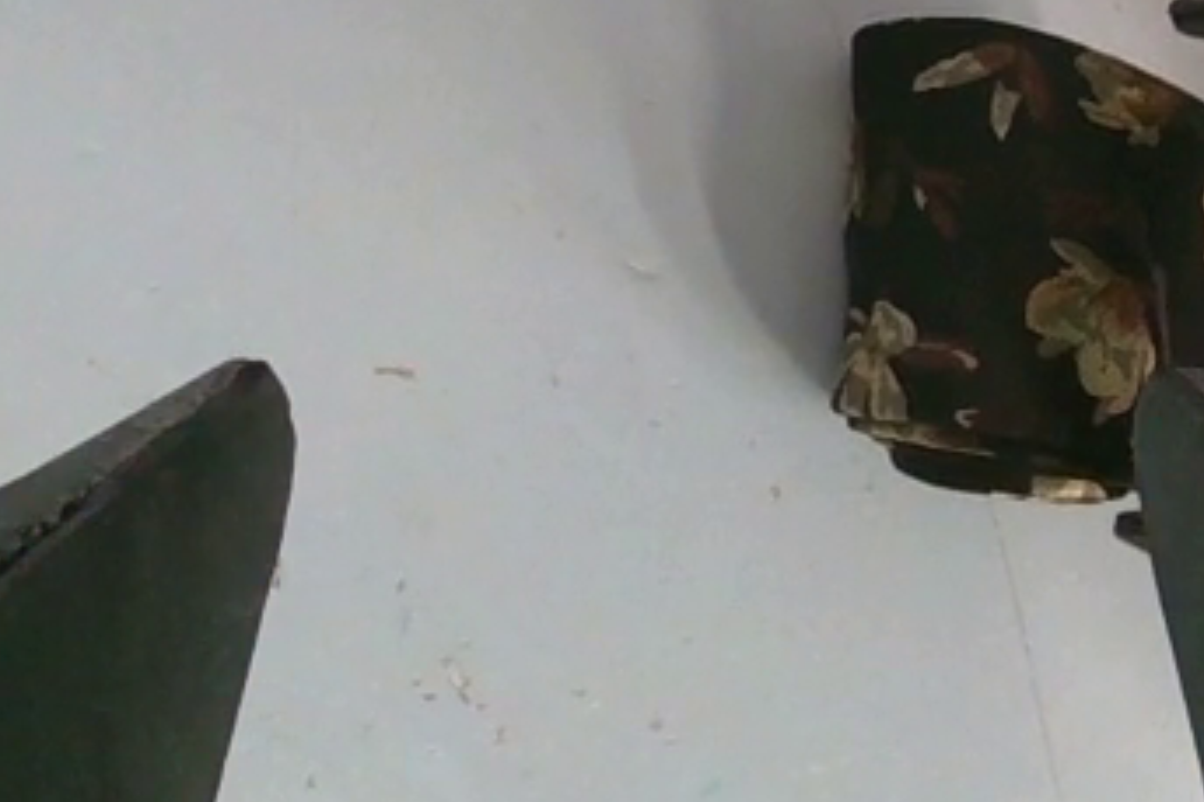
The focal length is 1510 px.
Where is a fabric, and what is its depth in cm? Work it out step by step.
Location: (1048, 169)
Endpoints: (1012, 492), (1059, 39)
Size in pixels = √((1059 - 1012)² + (492 - 39)²) = 455 px
True size ≈ 8.2 cm
Depth = focal length × true size / size in pixels = 1510 × 8.2 / 455 = 27.2 cm
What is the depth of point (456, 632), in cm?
26.0
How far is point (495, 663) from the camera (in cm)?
26.3
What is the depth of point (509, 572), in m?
0.266
